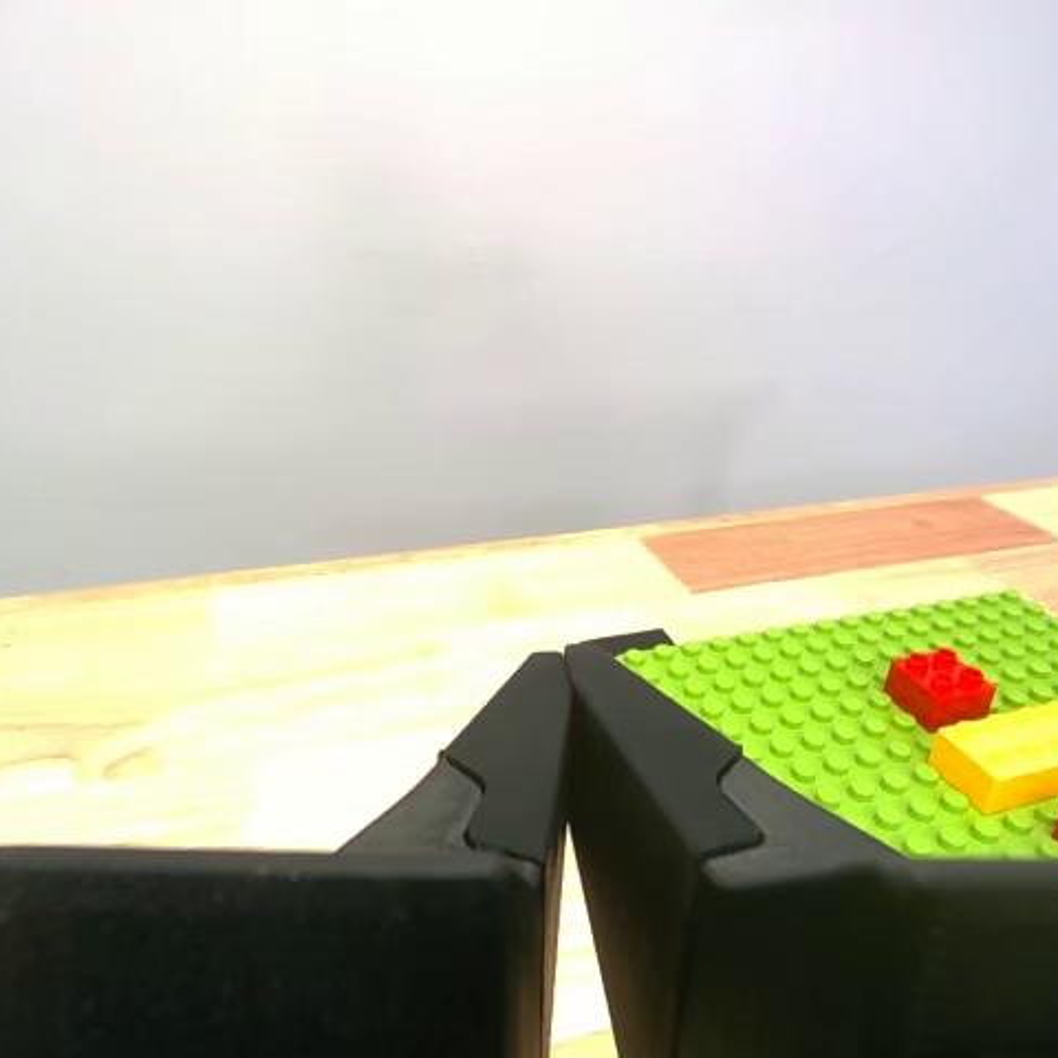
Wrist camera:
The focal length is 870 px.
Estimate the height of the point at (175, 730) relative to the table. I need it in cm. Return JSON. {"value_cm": 0.0}
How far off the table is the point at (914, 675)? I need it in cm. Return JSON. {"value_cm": 2.0}
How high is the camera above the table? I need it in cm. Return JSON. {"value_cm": 24.1}
